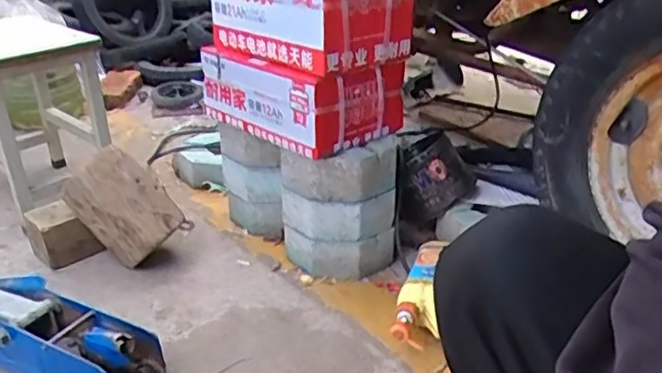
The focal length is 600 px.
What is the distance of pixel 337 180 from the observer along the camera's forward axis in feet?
3.27

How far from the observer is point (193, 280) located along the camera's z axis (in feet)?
3.49

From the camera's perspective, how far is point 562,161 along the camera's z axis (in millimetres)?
917

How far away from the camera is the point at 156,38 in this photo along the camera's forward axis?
7.580 feet

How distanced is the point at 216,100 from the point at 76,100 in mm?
814

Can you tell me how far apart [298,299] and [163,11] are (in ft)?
5.23

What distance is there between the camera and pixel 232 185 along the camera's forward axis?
121.9cm

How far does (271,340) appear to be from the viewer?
0.92 metres

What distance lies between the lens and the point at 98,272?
41.99 inches

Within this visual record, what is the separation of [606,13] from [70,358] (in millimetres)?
832

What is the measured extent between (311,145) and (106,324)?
400mm

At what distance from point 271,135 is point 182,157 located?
447 millimetres

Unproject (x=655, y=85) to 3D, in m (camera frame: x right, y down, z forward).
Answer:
(0.443, -0.138, 0.821)

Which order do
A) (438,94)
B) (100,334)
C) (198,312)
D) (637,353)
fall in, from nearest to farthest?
(637,353) < (100,334) < (198,312) < (438,94)

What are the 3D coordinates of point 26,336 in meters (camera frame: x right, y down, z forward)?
(-0.377, 0.186, 0.747)

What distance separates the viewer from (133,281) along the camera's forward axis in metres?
1.06

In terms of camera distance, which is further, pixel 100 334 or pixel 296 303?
pixel 296 303

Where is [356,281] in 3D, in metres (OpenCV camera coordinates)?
(0.043, 0.164, 1.042)

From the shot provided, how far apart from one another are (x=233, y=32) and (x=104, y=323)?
547mm

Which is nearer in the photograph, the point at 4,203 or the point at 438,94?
the point at 4,203

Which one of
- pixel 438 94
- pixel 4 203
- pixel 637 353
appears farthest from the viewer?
pixel 438 94

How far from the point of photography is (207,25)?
2.44 metres

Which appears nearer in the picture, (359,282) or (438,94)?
(359,282)
